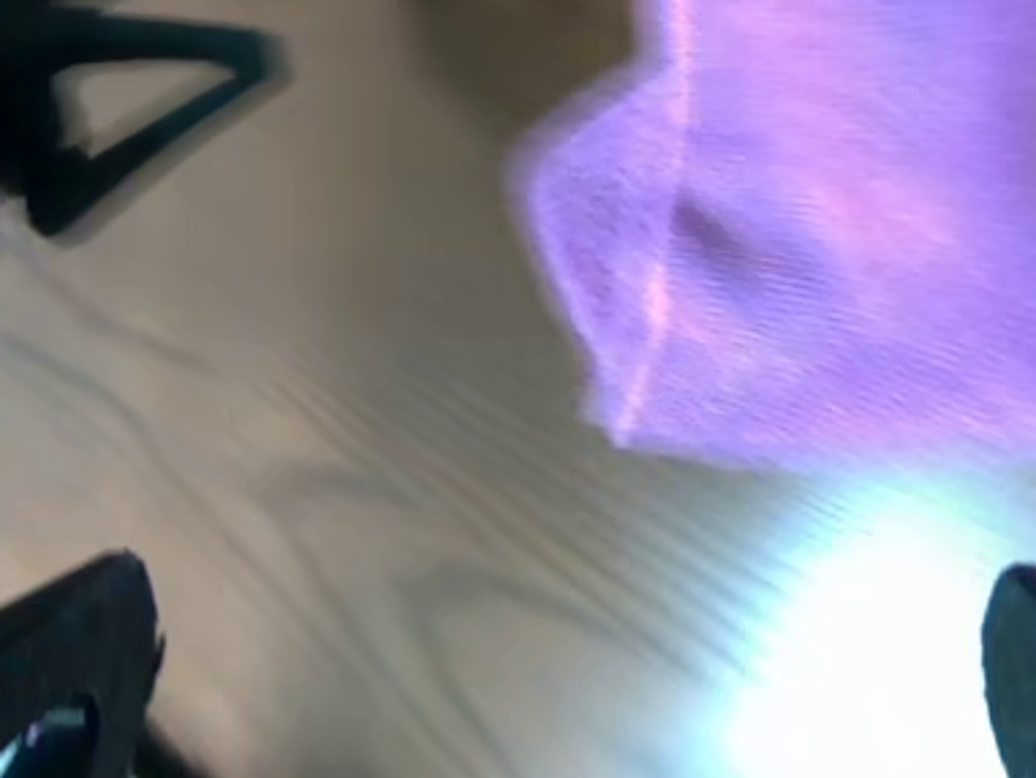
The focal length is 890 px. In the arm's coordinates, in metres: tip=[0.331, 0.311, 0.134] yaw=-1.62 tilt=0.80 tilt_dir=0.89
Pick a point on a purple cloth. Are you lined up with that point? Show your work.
Purple cloth: at (991, 189)
Where the gripper would land if lowered vertically: (956, 459)
Offset right in the picture ≈ 0.008 m
Offset up in the picture ≈ 0.061 m
Picture right, in the arm's axes = (cos(yaw), sin(yaw)) = (cos(-1.62), sin(-1.62)) = (-0.049, -0.999)
Picture up, in the arm's axes = (-sin(yaw), cos(yaw)) = (0.999, -0.049)
Move = offset right × picture right + offset up × picture up = 0.008 × (-0.049, -0.999) + 0.061 × (0.999, -0.049) = (0.061, -0.011) m
New position = tip + move = (0.331, 0.311) + (0.061, -0.011) = (0.392, 0.300) m
Length of the move = √(0.061² + (-0.011)²) = 0.062 m
Lined up (within 0.02 m)? 0.062 ≥ 0.02, so no
